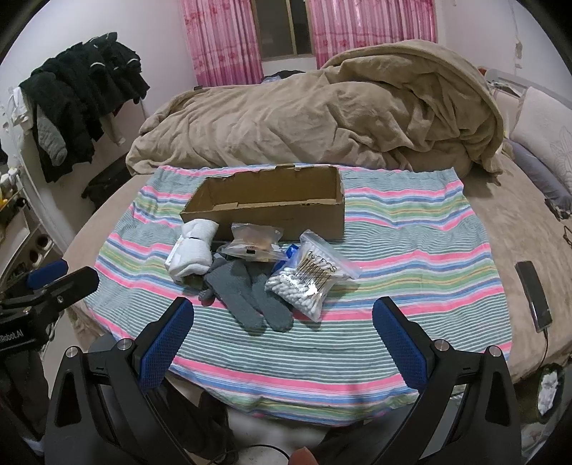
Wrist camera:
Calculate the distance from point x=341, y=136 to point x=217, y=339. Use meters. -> Straight line: 0.458 m.
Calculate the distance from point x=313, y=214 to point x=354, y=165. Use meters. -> Straight line: 0.257 m.
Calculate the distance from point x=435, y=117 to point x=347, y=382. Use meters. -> Straight line: 0.541 m.
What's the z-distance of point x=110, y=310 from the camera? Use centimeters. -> It's 28.3 cm away.
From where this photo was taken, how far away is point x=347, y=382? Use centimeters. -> 19.8 cm, roughly.
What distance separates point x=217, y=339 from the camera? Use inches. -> Its depth is about 9.4 in.
